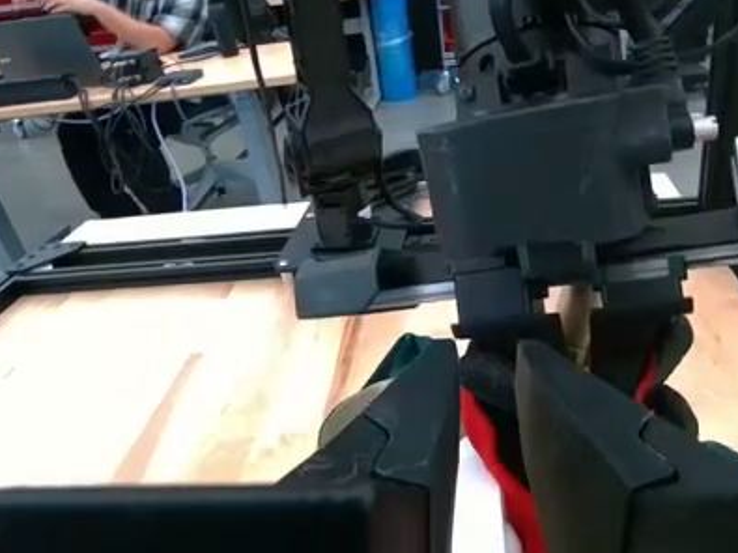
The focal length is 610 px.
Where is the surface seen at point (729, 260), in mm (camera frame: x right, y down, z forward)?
(109, -5, 172)

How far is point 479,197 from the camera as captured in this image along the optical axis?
13.3cm

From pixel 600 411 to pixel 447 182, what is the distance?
0.07 metres

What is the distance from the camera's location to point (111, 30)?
7.044ft

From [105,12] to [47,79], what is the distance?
304 millimetres

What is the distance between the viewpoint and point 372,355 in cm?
49.7

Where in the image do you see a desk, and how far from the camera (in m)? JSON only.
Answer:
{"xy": [221, 73], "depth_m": 2.029}

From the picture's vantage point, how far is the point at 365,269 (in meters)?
0.20

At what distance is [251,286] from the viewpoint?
63.1 cm

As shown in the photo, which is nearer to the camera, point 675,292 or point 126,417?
point 675,292

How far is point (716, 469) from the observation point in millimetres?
58

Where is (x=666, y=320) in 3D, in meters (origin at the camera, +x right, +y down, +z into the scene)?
(0.087, 0.013, 0.169)

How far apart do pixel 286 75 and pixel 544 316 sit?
1827 millimetres

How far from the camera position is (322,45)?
1.612ft

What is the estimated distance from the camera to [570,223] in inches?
5.14

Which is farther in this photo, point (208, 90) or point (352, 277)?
point (208, 90)

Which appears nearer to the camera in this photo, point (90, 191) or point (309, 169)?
point (309, 169)

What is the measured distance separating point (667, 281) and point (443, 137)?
86 mm
